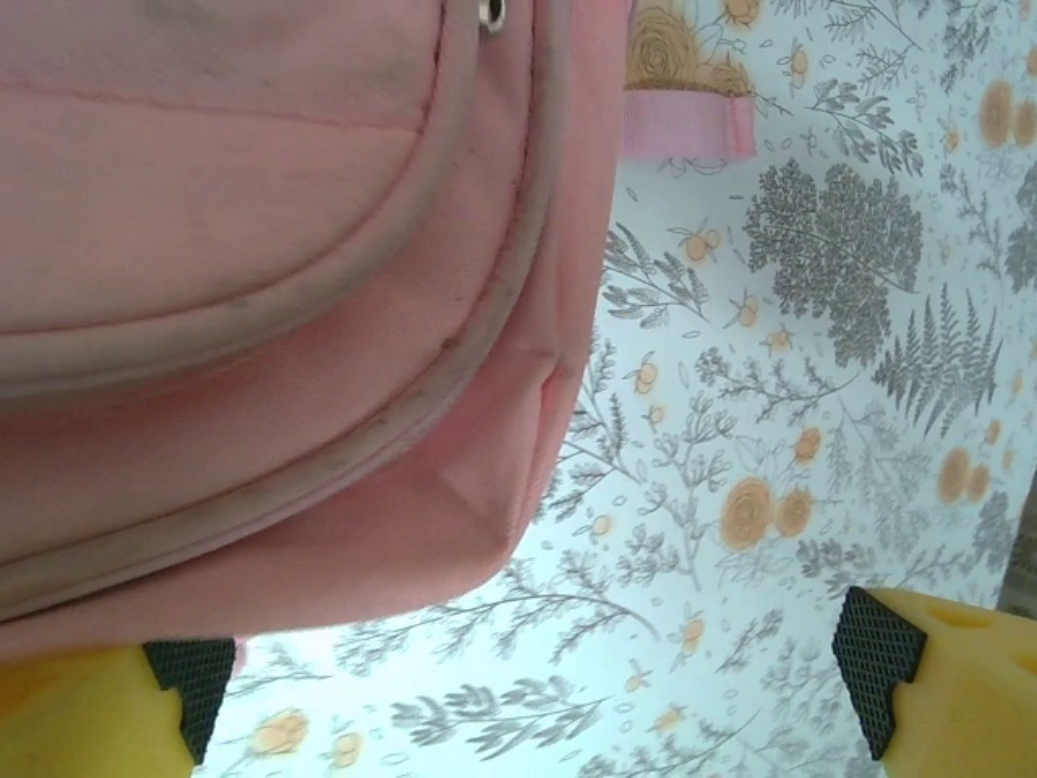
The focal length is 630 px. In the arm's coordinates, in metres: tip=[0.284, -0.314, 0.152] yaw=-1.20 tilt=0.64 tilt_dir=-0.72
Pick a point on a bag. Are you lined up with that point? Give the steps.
Bag: at (243, 324)
Going straight down, the gripper lands at: (307, 440)
Offset right in the picture ≈ -0.031 m
Offset up in the picture ≈ 0.043 m
Picture right, in the arm's axes = (cos(yaw), sin(yaw)) = (cos(-1.20), sin(-1.20)) = (0.362, -0.932)
Picture up, in the arm's axes = (-sin(yaw), cos(yaw)) = (0.932, 0.362)
Move = offset right * picture right + offset up * picture up = -0.031 * (0.362, -0.932) + 0.043 * (0.932, 0.362) = (0.029, 0.044) m
Goal = tip + move = (0.284, -0.314) + (0.029, 0.044) = (0.313, -0.270) m
Length of the move = sqrt(0.029^2 + 0.044^2) = 0.053 m
Lined up (within 0.02 m)? 0.053 >= 0.02, so no
